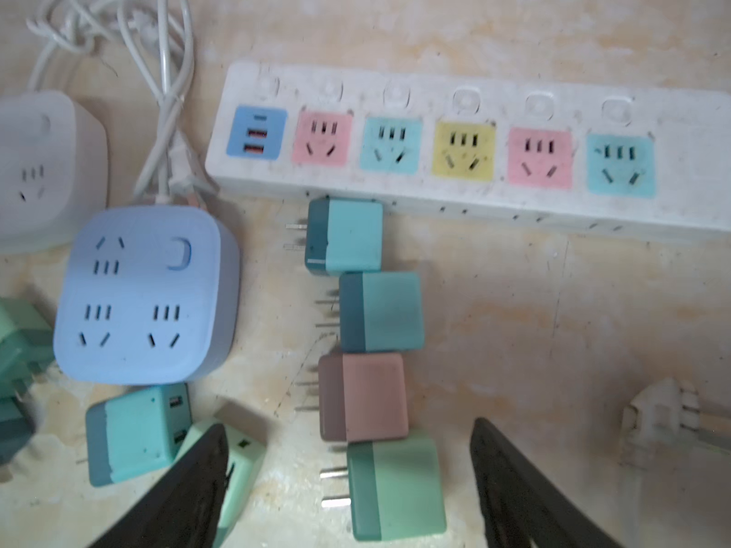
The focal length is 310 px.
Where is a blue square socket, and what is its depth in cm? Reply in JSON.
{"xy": [256, 126], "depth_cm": 19.2}
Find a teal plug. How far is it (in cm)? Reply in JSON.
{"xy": [1, 352], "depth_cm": 18.0}
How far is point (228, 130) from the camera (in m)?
0.194
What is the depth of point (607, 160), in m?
0.168
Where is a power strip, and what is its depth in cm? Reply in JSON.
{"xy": [607, 160], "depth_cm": 16.8}
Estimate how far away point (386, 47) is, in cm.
23.2
